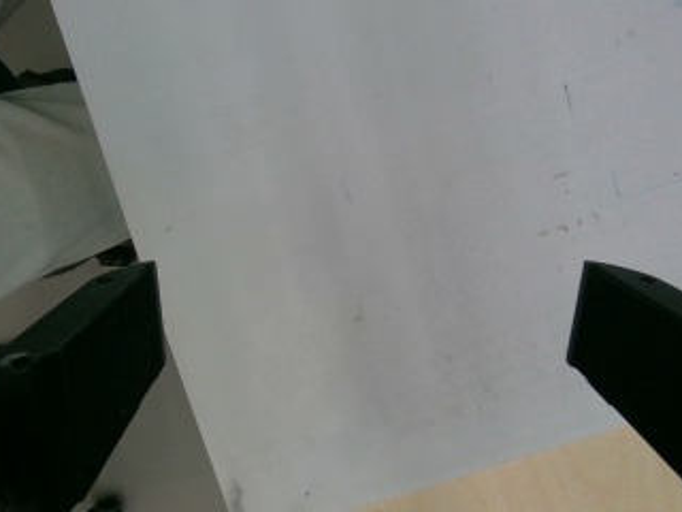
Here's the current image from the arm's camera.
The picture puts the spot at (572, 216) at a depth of 25 cm.
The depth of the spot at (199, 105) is 23 cm.
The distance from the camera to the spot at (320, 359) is 24 cm.
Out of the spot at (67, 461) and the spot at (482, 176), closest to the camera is the spot at (67, 461).
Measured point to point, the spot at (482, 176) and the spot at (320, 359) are 13 cm apart.
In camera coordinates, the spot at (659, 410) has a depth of 8 cm.
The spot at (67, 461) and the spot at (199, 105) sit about 20 cm from each other.
